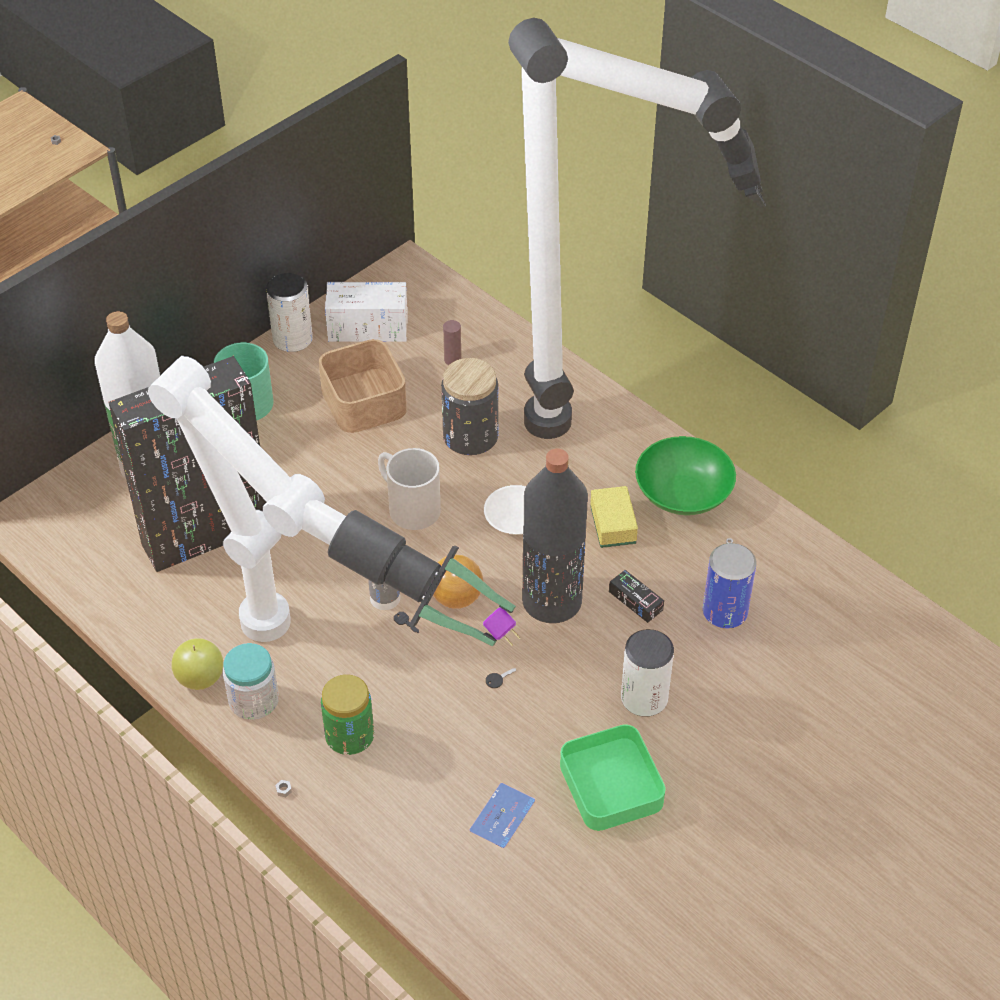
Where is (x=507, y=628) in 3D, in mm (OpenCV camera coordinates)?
(9, 160, 2285)

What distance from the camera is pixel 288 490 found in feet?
7.60

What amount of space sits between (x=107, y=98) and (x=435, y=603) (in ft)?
7.02

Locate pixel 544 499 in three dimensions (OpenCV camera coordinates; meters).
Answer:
(0.060, -0.001, 2.468)

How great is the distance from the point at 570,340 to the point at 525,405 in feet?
3.93

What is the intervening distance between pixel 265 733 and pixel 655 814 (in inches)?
21.51

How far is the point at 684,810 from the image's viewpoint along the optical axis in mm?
2447

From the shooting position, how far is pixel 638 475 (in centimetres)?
278.8

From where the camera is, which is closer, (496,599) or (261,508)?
(496,599)

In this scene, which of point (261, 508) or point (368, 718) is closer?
point (368, 718)

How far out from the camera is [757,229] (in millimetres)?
3766

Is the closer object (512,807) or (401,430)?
(512,807)

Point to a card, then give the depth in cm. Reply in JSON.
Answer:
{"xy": [502, 815], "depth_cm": 244.1}

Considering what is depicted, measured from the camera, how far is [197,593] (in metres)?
2.69

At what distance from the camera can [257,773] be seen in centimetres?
248.5

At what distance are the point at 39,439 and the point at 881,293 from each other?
1693mm

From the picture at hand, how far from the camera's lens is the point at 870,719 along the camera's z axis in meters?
2.54

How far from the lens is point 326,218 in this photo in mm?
2995
